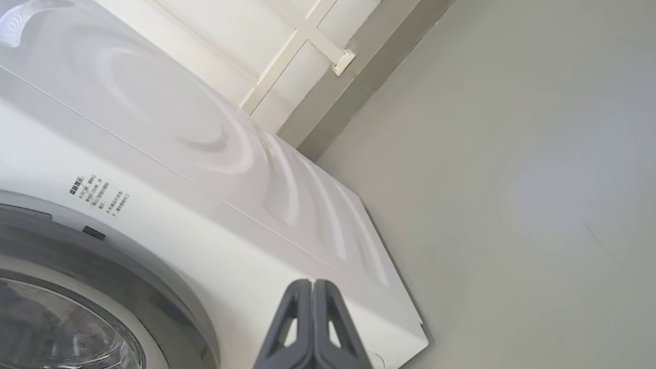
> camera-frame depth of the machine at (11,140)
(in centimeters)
32.1 centimeters
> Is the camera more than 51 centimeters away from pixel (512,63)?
yes
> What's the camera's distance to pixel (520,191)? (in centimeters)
59.0 centimeters
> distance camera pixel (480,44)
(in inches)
33.5 inches
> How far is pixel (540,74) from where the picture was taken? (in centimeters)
68.7 centimeters
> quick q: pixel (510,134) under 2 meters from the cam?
yes
